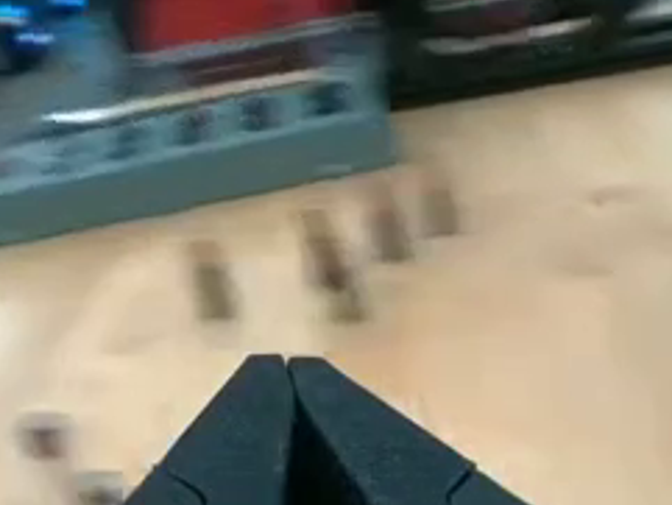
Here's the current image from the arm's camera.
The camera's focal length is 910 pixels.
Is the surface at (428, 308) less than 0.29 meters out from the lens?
no
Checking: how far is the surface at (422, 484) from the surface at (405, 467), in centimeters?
~0.3 centimeters
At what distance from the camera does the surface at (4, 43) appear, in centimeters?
~486.3 centimeters
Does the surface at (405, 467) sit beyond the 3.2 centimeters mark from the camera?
yes
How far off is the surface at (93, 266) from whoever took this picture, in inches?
~23.8 inches
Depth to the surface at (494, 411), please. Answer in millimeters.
~391 millimeters
